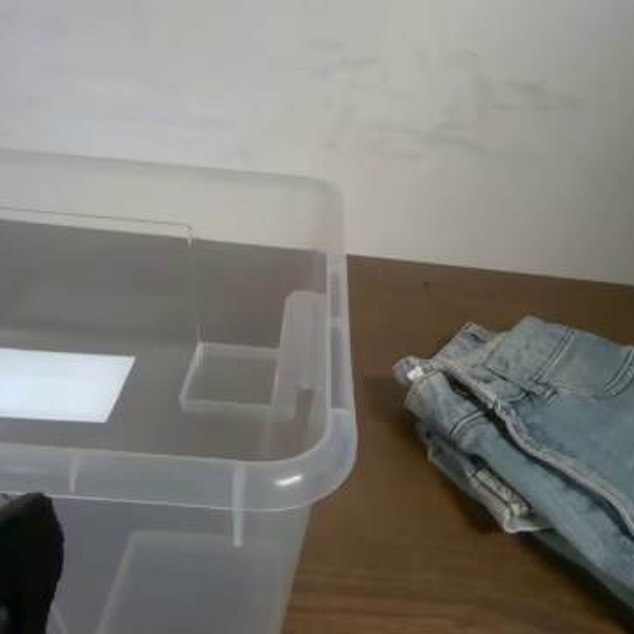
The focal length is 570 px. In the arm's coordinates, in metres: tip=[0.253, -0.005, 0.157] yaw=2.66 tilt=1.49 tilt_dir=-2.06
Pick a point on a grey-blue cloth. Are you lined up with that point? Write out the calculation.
Grey-blue cloth: pixel (585, 420)
Going straight down, the gripper lands: below the picture
Error right in the picture ≈ 0.173 m
Error up in the picture ≈ 0.215 m
Picture right, in the arm's axes = (cos(yaw), sin(yaw)) = (cos(2.66), sin(2.66)) = (-0.886, 0.463)
Picture up, in the arm's axes = (-sin(yaw), cos(yaw)) = (-0.463, -0.886)
Move = error right * picture right + error up * picture up = 0.173 * (-0.886, 0.463) + 0.215 * (-0.463, -0.886) = (-0.253, -0.110) m
Goal = tip + move = (0.253, -0.005) + (-0.253, -0.110) = (0.000, -0.115) m
Length of the move = sqrt((-0.253)^2 + (-0.110)^2) = 0.276 m
Lined up (within 0.02 m)? 0.276 >= 0.02, so no
